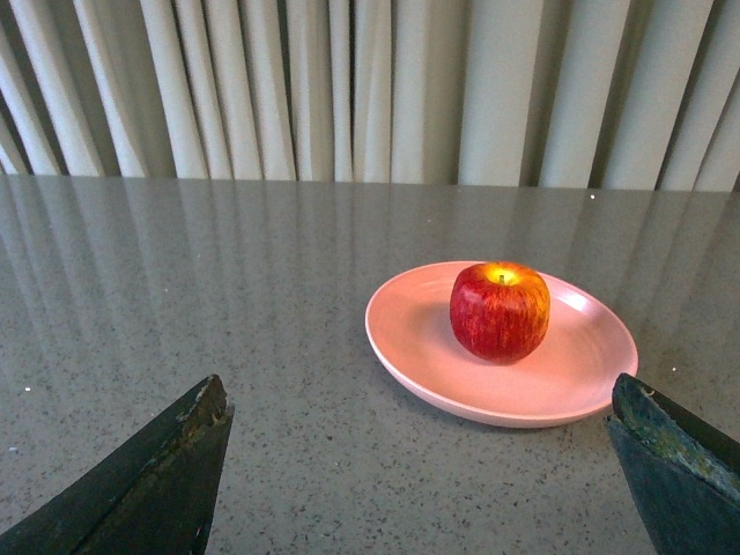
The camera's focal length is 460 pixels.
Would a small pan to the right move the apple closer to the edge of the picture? no
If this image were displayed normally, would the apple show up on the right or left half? right
